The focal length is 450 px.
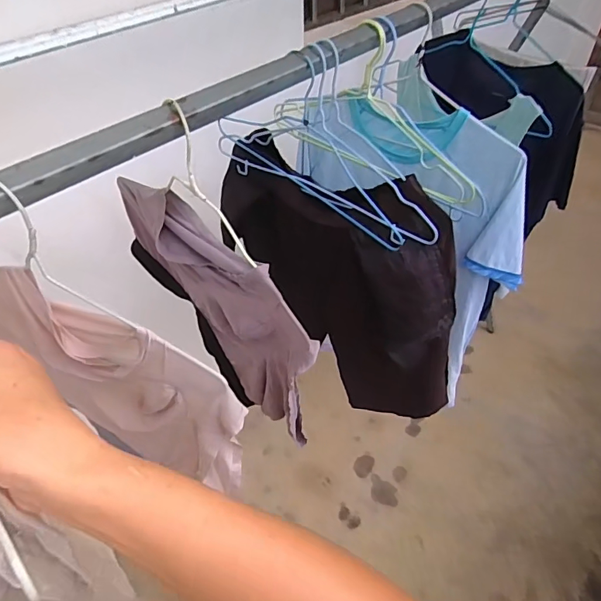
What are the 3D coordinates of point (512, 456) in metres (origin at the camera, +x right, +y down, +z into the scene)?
(0.657, 0.483, 1.409)

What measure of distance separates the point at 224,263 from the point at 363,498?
106.7cm

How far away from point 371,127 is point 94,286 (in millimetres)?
671

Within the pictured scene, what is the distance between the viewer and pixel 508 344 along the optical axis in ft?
5.62

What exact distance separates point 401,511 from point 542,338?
0.85 m

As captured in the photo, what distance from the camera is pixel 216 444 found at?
1.829 ft

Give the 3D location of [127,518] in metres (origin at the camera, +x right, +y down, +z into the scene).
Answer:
(-0.087, 0.110, 0.229)

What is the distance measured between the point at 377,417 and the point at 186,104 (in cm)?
130.2

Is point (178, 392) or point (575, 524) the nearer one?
point (178, 392)

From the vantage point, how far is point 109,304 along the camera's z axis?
1.03 meters

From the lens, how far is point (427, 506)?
4.397 ft

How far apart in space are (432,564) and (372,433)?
0.41 meters

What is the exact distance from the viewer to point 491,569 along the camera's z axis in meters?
1.21

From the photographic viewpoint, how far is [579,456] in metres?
1.40

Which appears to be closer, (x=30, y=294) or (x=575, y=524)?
(x=30, y=294)

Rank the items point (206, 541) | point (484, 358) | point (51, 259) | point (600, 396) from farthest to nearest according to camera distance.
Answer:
point (484, 358)
point (600, 396)
point (51, 259)
point (206, 541)

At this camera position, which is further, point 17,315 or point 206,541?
point 17,315

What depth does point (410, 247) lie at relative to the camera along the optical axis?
644 mm

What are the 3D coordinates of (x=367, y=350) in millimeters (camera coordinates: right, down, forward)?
(124, 93, 842)

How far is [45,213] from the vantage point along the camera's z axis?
0.90 meters

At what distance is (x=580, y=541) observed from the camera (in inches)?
48.69

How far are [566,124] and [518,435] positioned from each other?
0.97 metres

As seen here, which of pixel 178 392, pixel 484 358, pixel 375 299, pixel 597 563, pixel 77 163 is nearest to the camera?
pixel 77 163
